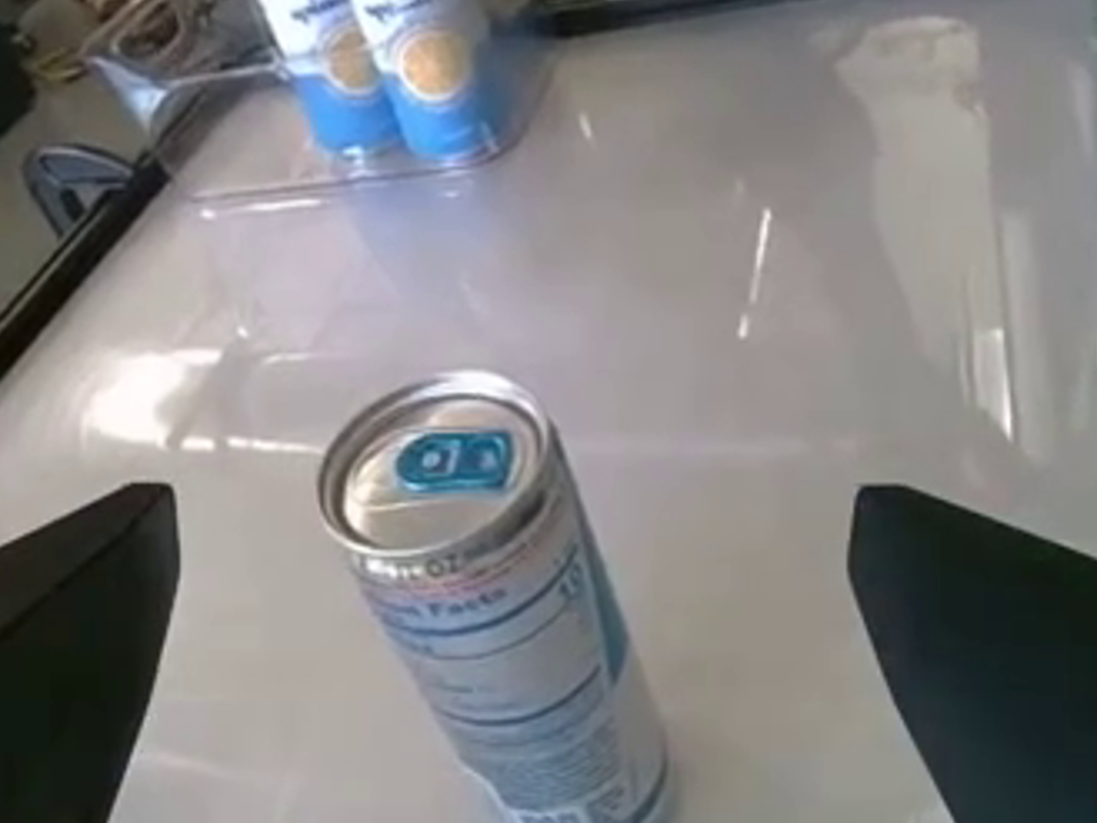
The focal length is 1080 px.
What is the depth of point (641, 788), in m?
0.28
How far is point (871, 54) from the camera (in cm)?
54.8
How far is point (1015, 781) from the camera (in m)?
0.08
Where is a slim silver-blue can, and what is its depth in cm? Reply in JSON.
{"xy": [491, 614], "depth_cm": 21.9}
